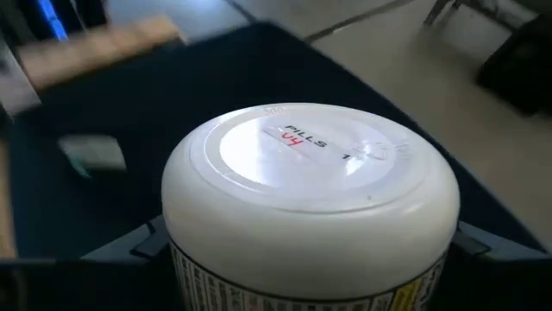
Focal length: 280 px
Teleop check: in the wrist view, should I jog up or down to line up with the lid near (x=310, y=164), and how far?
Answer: 31 millimetres up
